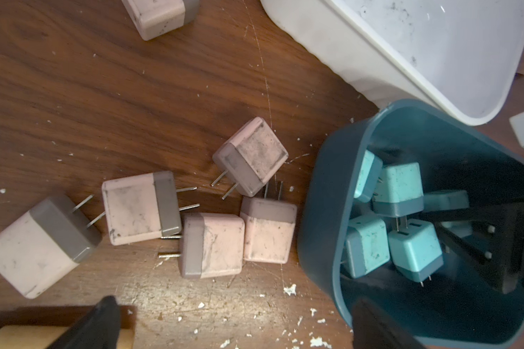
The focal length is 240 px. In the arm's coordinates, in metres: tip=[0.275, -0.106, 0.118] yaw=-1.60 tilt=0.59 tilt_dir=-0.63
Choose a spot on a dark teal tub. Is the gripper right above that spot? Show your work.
Dark teal tub: pixel (318, 194)
Where the gripper would land: (194, 241)
Error right in the image: about 0.096 m
Error up in the image: about 0.027 m
Image right, in the arm's axes = (cos(yaw), sin(yaw)) = (cos(-1.60), sin(-1.60)) = (-0.029, -1.000)
Image up, in the arm's axes = (-sin(yaw), cos(yaw)) = (1.000, -0.029)
Move = error right * image right + error up * image up = 0.096 * (-0.029, -1.000) + 0.027 * (1.000, -0.029) = (0.024, -0.097) m
Goal = tip + move = (0.275, -0.106) + (0.024, -0.097) = (0.299, -0.203) m
Length of the move = sqrt(0.024^2 + (-0.097)^2) = 0.100 m
Lined up (within 0.02 m)? 0.100 >= 0.02, so no
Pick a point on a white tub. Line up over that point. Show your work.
White tub: pixel (314, 23)
Where the gripper would land: (194, 241)
Error right in the image: about 0.085 m
Error up in the image: about 0.147 m
Image right, in the arm's axes = (cos(yaw), sin(yaw)) = (cos(-1.60), sin(-1.60)) = (-0.029, -1.000)
Image up, in the arm's axes = (-sin(yaw), cos(yaw)) = (1.000, -0.029)
Move = error right * image right + error up * image up = 0.085 * (-0.029, -1.000) + 0.147 * (1.000, -0.029) = (0.145, -0.089) m
Goal = tip + move = (0.275, -0.106) + (0.145, -0.089) = (0.420, -0.195) m
Length of the move = sqrt(0.145^2 + (-0.089)^2) = 0.170 m
Lined up to begin with (within 0.02 m)? 0.170 >= 0.02, so no
